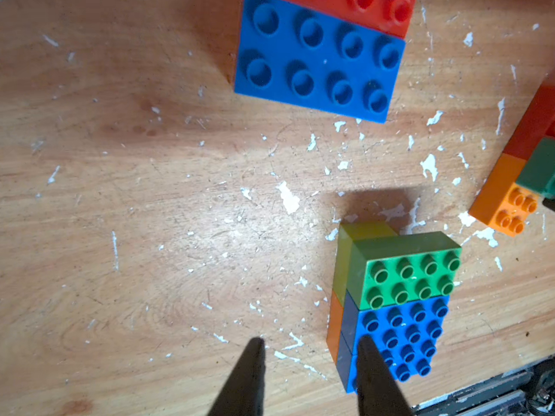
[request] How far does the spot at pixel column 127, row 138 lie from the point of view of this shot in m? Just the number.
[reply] 0.141
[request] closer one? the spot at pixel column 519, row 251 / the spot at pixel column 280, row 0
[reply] spot at pixel column 280, row 0
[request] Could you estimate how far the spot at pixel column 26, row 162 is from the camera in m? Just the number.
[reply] 0.138
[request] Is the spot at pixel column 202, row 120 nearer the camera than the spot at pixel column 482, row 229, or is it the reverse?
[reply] spot at pixel column 202, row 120
